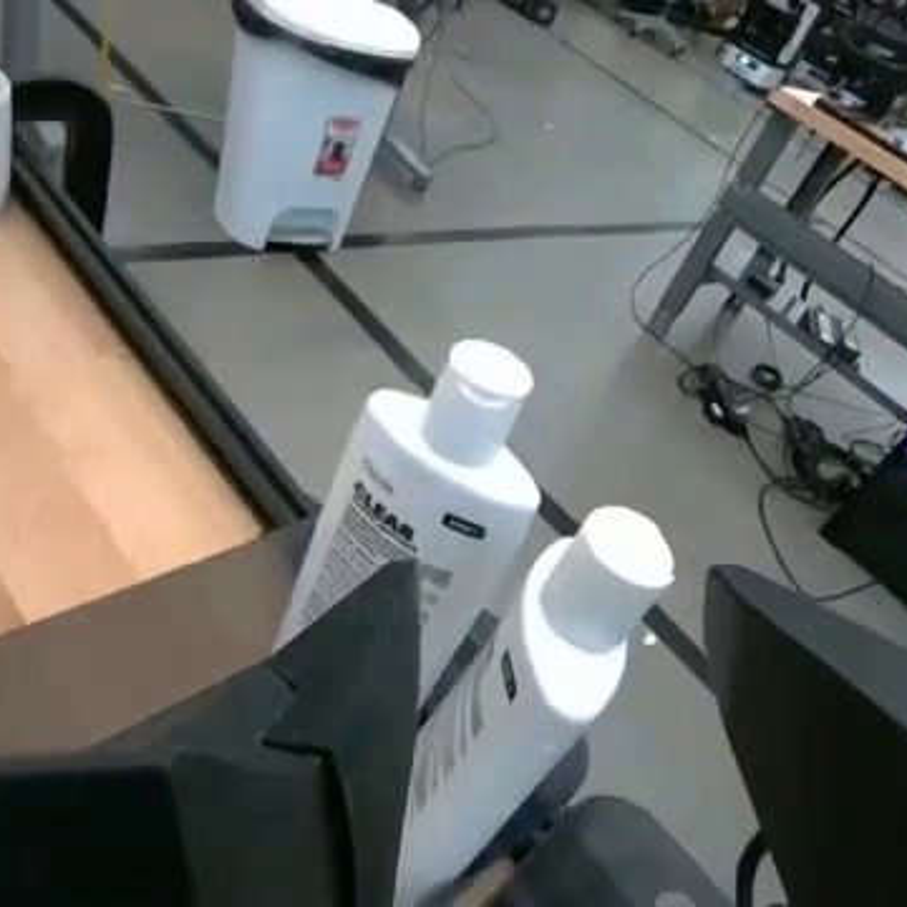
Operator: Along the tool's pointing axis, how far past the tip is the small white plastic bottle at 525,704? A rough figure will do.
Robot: about 8cm
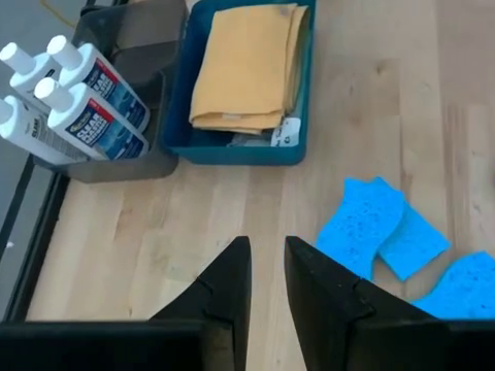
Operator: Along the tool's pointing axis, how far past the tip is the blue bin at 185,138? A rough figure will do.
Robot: about 37cm
